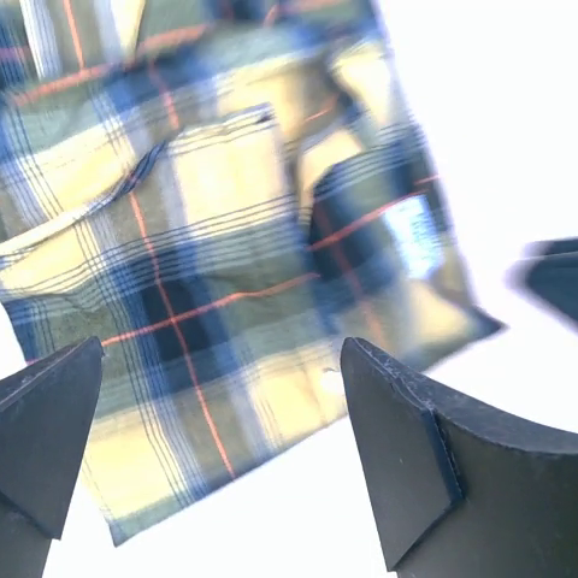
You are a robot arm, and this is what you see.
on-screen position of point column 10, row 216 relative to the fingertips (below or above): above
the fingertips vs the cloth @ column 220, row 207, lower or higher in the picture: lower
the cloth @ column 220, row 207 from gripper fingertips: 134 mm
